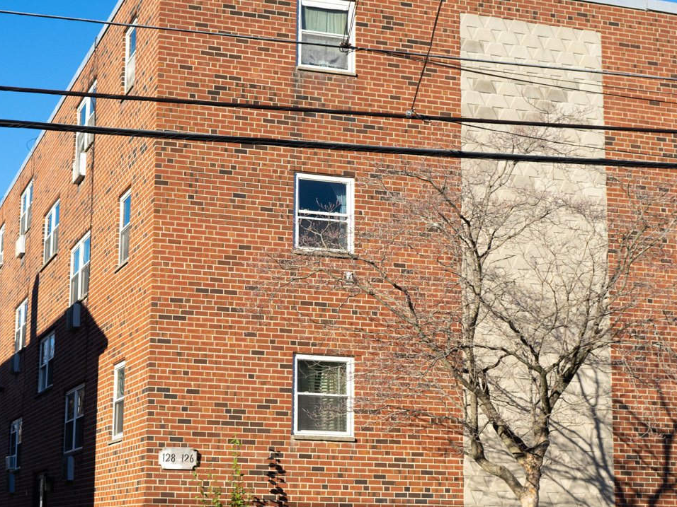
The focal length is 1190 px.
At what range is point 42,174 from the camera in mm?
28620

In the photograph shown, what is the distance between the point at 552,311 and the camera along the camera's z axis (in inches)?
662

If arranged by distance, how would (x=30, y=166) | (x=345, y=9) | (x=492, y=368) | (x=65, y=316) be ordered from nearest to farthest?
(x=492, y=368)
(x=345, y=9)
(x=65, y=316)
(x=30, y=166)

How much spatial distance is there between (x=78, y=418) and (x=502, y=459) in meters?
8.24

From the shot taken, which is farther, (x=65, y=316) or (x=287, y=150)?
(x=65, y=316)

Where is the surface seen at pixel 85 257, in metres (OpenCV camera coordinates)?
(-4.92, 0.08, 22.81)

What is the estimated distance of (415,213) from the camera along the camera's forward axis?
16.6 metres

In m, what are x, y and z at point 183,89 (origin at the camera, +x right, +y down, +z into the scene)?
(-2.40, -2.53, 18.20)

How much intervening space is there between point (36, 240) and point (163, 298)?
481 inches

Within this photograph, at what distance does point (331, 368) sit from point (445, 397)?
72.7 inches

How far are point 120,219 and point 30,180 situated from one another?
11.0 m

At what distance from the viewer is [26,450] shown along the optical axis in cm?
2685

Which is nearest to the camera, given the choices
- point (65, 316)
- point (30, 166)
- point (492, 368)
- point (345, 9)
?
point (492, 368)

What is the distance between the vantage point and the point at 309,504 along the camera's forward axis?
17.4m

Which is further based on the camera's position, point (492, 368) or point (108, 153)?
point (108, 153)

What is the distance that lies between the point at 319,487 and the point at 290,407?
1.25 meters

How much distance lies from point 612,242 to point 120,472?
28.6 feet

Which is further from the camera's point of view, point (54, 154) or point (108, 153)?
point (54, 154)

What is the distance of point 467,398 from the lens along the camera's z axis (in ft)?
60.5

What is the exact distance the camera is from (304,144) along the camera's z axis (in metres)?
10.5

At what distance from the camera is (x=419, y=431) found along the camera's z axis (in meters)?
18.3

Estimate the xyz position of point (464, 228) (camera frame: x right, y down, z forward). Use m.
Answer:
(1.69, -0.34, 16.22)

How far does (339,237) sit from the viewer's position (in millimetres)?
18535
